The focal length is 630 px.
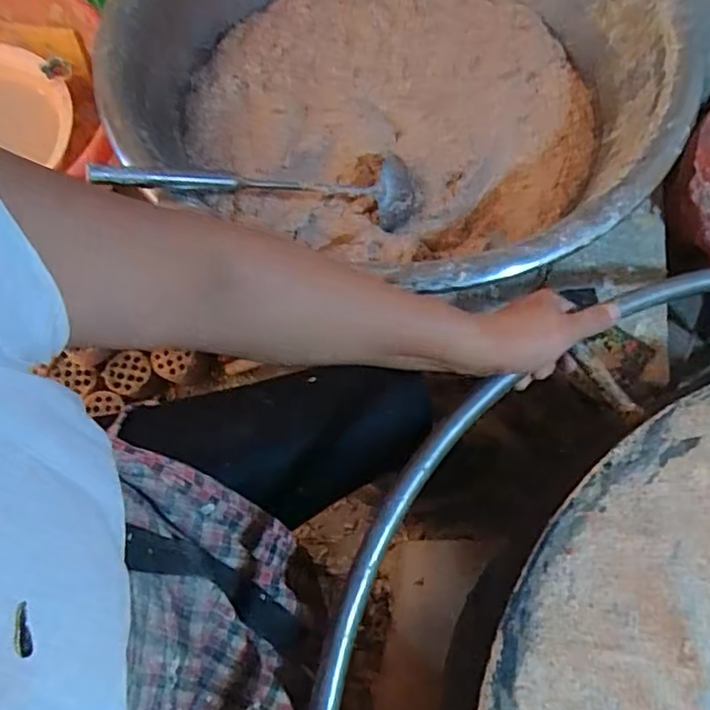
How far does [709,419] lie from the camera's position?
45.1cm

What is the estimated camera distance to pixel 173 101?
77.0cm

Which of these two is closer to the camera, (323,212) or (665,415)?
(665,415)

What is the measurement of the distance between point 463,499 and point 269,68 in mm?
821

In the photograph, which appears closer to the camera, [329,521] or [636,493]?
[636,493]

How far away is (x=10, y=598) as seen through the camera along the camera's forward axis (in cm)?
24.7

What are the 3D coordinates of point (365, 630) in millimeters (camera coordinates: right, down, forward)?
(20, 532, 1207)

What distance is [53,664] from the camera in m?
0.260

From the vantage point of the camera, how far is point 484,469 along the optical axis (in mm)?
1181

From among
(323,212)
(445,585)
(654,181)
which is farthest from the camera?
(445,585)

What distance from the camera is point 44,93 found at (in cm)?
79.0

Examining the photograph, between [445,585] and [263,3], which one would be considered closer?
[263,3]

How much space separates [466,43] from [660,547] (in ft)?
2.179

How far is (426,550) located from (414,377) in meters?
0.674

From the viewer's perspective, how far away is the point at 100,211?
33.6 centimetres

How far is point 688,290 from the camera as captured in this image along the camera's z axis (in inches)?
20.85

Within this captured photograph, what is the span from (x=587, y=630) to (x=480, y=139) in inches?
21.90

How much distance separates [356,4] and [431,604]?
1.012 metres

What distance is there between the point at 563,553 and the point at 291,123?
57.4 cm

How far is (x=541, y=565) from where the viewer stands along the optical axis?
16.38 inches

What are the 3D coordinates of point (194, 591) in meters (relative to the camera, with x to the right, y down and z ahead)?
(-0.121, 0.177, 0.470)

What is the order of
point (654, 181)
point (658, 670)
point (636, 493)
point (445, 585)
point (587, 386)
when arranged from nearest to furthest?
point (658, 670) < point (636, 493) < point (654, 181) < point (587, 386) < point (445, 585)

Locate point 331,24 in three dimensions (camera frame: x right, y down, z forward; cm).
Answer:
(-3.1, -43.2, 82.0)
